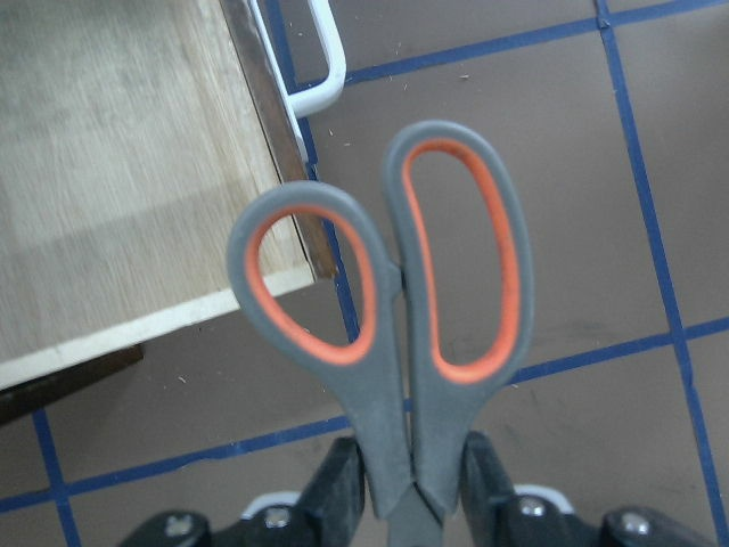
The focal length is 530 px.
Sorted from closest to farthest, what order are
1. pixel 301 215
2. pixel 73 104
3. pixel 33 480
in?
1. pixel 301 215
2. pixel 73 104
3. pixel 33 480

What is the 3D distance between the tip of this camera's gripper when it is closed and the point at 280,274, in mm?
97

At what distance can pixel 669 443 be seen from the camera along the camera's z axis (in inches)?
15.79

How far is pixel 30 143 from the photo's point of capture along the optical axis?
0.845ft

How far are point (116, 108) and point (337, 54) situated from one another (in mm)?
115

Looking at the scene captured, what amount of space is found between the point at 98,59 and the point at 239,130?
0.251 ft

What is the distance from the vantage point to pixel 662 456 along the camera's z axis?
40.1 cm

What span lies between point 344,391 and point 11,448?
366 millimetres

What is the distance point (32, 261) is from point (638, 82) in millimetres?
415

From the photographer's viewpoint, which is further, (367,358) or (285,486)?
(285,486)

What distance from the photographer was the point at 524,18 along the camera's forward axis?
0.39 meters

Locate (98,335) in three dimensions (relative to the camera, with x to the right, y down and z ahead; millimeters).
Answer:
(-108, 24, 214)

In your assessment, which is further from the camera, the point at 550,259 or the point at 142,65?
the point at 550,259

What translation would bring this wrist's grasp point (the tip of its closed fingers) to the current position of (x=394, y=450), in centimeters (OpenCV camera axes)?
(-0.5, -1.1, -1.9)

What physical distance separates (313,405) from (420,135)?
0.952ft

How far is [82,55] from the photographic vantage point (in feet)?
0.85

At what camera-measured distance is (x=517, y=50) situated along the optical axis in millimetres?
391

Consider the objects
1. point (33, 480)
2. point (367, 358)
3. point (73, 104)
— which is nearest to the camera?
point (367, 358)

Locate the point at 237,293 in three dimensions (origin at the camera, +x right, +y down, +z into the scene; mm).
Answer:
(-34, 5, 141)

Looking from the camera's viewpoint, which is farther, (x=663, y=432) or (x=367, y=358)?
(x=663, y=432)

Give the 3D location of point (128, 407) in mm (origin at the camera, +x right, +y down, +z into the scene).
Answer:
(-174, 97, 388)

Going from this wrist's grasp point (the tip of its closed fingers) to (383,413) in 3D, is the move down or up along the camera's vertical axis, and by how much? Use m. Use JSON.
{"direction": "up", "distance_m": 0.021}

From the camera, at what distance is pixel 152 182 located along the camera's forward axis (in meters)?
0.26

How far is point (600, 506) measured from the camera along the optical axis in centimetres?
40.1

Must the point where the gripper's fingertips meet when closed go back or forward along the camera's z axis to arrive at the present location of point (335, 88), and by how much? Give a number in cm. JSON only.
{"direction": "forward", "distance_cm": 7.5}

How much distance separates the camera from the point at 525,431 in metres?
0.40

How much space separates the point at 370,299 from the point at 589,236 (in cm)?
30.8
